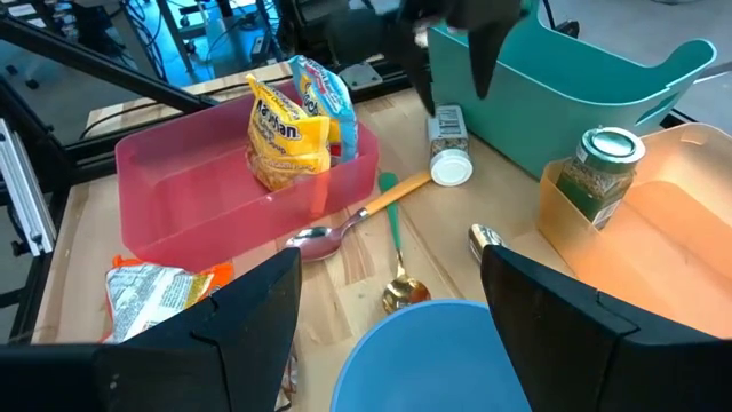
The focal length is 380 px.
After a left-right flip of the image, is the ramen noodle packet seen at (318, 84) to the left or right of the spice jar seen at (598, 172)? Right.
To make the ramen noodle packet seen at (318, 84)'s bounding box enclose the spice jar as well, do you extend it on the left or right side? Right.
